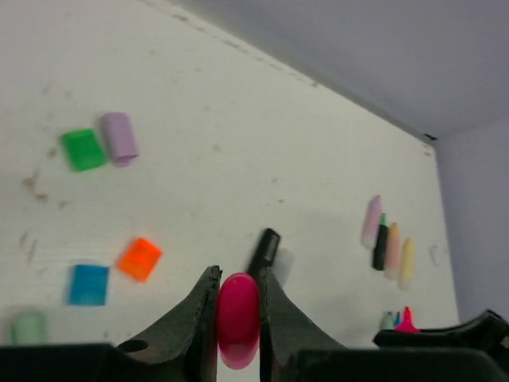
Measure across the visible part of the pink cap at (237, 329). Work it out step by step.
Actual size: about 3.3 cm
Opposite edges: (236, 273), (239, 369)
Apparent size = sqrt((239 - 236)^2 + (369 - 273)^2) = 96 px
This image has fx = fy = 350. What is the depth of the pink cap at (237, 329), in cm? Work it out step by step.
Distance = focal length * actual size / apparent size = 350 * 3.3 / 96 = 12.0 cm
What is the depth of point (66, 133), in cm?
27.6
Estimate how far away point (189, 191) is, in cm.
35.3
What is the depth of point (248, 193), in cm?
40.7
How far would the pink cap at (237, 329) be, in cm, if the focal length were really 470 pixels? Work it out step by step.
Distance = focal length * actual size / apparent size = 470 * 3.3 / 96 = 16.2 cm
